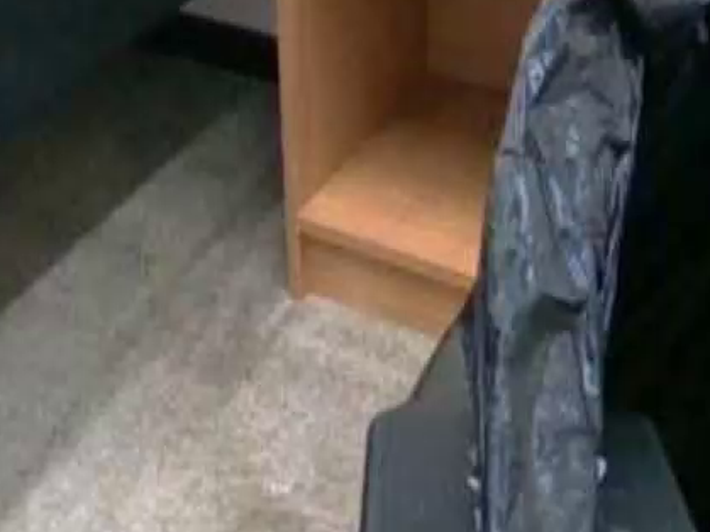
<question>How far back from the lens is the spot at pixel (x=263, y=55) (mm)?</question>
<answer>1147 mm</answer>
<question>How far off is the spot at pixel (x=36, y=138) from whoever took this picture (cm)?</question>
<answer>102.8 cm</answer>
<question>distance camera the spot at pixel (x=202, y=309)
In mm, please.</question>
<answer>791 mm</answer>
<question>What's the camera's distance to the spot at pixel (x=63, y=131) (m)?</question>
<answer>1.036 m</answer>
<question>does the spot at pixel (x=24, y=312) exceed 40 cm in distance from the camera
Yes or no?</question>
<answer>yes</answer>
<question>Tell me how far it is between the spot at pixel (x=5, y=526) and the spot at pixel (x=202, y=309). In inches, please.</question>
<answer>9.5 in</answer>
